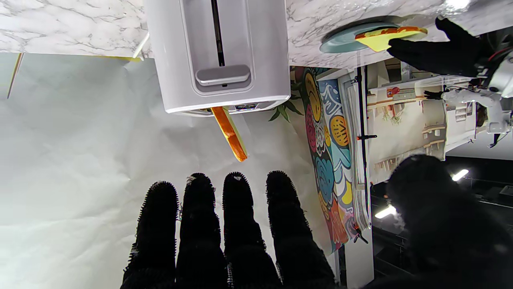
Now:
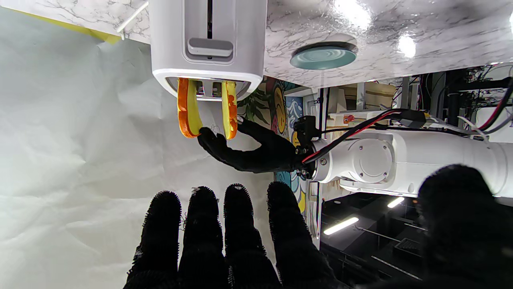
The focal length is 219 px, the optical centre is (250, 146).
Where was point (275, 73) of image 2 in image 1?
[304, 62]
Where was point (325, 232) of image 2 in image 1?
[377, 215]
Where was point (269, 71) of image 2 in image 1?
[296, 61]
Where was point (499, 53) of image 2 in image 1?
out of view
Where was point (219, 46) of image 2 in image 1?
[233, 73]
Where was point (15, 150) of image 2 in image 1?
[68, 179]
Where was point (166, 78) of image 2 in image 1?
[183, 112]
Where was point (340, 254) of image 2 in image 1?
[396, 238]
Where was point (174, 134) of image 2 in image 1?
[207, 141]
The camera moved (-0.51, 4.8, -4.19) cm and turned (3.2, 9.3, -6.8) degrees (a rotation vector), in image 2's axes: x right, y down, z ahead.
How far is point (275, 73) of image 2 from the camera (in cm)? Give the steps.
In image 1: (304, 62)
Lens distortion: small
With the camera's turn undone = (304, 62) rotated by (-3.2, -9.3, 6.8) degrees = (275, 82)
Disparity in y = 82 - 73 = 9 px, too small to triangulate
Estimated depth ≈ 85.8 cm
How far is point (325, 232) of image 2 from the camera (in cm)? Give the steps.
In image 1: (377, 215)
Lens distortion: small
With the camera's turn undone = (377, 215) rotated by (-3.2, -9.3, 6.8) degrees = (326, 235)
Disparity in y = 235 - 232 = 3 px, too small to triangulate
Estimated depth ≈ 437.4 cm
